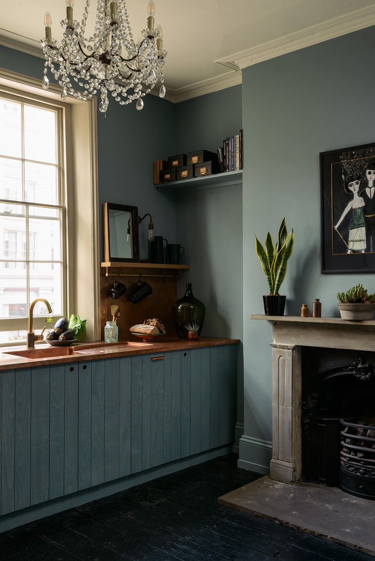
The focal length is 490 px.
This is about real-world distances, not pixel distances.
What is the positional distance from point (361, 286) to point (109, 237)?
76.7 inches

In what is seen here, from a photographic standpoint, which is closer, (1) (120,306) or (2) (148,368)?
(2) (148,368)

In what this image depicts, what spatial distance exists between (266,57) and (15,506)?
11.0 feet

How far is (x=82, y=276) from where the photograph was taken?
3.88 m

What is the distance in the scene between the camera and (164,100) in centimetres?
450

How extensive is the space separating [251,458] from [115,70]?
9.17 feet

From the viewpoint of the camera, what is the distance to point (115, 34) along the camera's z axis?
2049 millimetres

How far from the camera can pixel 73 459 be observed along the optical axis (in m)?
2.95

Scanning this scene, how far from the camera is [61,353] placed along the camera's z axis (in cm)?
349

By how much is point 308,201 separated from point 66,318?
199 centimetres

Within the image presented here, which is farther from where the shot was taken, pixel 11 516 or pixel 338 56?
pixel 338 56

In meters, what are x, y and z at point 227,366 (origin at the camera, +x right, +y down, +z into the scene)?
(0.32, 0.69, 3.97)

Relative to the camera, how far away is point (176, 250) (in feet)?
14.2

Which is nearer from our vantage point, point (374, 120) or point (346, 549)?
point (346, 549)

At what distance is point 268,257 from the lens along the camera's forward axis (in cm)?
343

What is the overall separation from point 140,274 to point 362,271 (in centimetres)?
184

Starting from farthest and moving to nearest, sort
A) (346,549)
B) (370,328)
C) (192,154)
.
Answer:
(192,154) > (370,328) > (346,549)

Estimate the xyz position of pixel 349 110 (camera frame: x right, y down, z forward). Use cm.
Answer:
(105, -110, 321)

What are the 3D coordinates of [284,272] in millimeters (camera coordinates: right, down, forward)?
(658, -55, 3348)

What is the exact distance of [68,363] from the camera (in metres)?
2.93

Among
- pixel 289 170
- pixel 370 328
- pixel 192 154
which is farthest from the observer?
pixel 192 154

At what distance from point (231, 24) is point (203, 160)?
1.07m

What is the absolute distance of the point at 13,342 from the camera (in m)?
3.49
